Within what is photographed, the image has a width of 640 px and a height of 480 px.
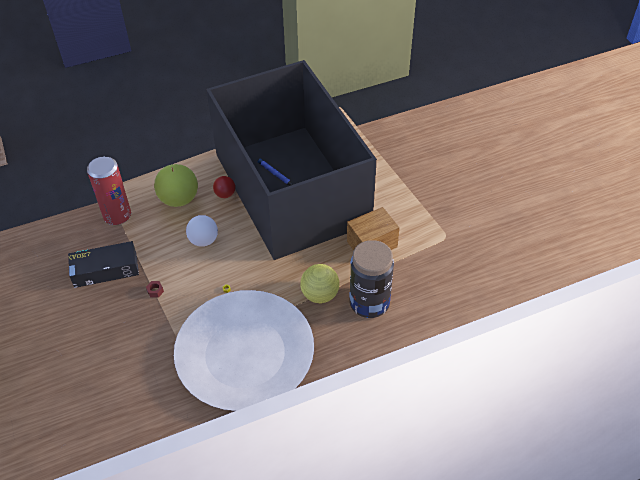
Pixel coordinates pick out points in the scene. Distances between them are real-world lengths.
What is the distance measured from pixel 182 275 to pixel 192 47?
5.842 ft

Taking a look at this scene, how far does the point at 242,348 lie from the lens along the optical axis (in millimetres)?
1279

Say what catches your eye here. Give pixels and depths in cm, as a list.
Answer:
- jar (371, 279): 123.0 cm
- ball (224, 187): 146.7 cm

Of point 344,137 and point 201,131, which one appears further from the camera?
point 201,131

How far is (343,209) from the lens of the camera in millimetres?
1382

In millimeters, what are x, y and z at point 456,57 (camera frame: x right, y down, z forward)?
(509, -680, 2900)

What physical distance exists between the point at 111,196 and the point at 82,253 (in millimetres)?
114

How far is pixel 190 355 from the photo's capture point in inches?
49.69

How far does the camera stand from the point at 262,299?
132.5cm

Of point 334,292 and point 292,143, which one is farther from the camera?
point 292,143

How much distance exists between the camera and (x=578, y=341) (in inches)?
42.54

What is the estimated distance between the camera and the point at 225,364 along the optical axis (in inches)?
49.63

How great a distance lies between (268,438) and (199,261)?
54.5cm

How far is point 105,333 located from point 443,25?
2.16 metres

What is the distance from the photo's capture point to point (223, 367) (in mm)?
1257

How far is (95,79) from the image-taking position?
9.323 ft

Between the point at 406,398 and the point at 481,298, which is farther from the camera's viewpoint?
the point at 481,298

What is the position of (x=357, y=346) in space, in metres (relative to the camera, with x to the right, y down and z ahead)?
(0.062, 0.176, 1.285)
